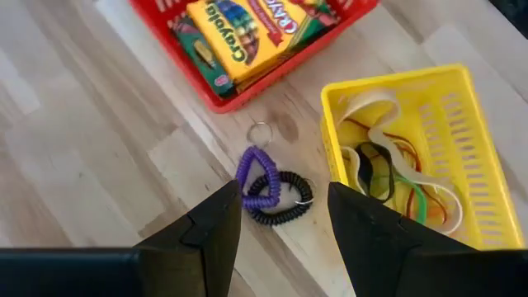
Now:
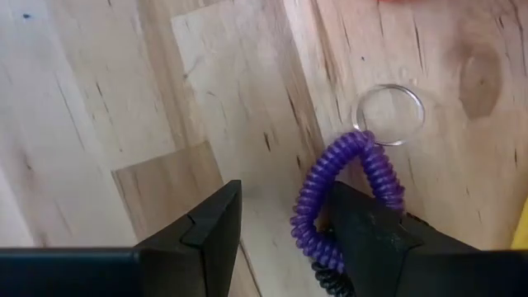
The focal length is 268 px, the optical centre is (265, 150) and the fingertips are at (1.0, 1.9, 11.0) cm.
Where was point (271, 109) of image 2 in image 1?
[203, 173]
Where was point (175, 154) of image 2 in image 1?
[166, 211]
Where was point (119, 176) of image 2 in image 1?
[142, 233]
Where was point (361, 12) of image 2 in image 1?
[226, 120]
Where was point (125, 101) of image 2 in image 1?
[136, 195]
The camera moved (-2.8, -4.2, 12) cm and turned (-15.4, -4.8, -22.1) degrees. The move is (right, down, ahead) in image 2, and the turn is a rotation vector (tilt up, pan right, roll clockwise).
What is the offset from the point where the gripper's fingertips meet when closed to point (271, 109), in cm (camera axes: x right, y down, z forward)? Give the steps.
In image 1: (203, 173)
Lens distortion: small
Corrected for the turn = (203, 173) rotated by (15.4, 4.8, 22.1) degrees = (234, 81)
Disparity in x = 234 - 271 = -37 px
Pixels from centre = 234 - 265 = -31 px
Depth = (focal length * move right - pixels from centre * move ahead) / disparity = (268 * (-2.8) - (-31) * 12) / (-37) = (-750.4 - (-372)) / (-37) = -378.4 / (-37) = 10.2 cm
Right of the camera = (x - centre x) * depth / focal length = (271 - 265) * 10.2 / 268 = 0.2 cm
Down from the camera = (y - centre y) * depth / focal length = (109 - 150) * 10.2 / 268 = -1.6 cm
From the fingertips = (right, down, depth) - fingertips = (0.2, -1.6, 10.2) - (1.0, 1.9, 11.0) = (-0.8, -3.5, -0.8) cm
Between the fingers? no
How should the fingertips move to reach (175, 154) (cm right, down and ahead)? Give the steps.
In image 1: (166, 211)
Lens distortion: small
Corrected for the turn = (166, 211) rotated by (15.4, 4.8, 22.1) degrees = (189, 103)
Disparity in y = 103 - 154 = -51 px
Pixels from centre = 103 - 150 = -47 px
Depth = (focal length * move down - pixels from centre * move ahead) / disparity = (268 * (-4.2) - (-47) * 12) / (-51) = (-1125.6 - (-564)) / (-51) = -561.6 / (-51) = 11.0 cm
Right of the camera = (x - centre x) * depth / focal length = (175 - 265) * 11.0 / 268 = -3.7 cm
Down from the camera = (y - centre y) * depth / focal length = (154 - 150) * 11.0 / 268 = 0.2 cm
From the fingertips = (right, down, depth) - fingertips = (-3.7, 0.2, 11.0) - (1.0, 1.9, 11.0) = (-4.7, -1.7, 0.0) cm
Between the fingers? maybe
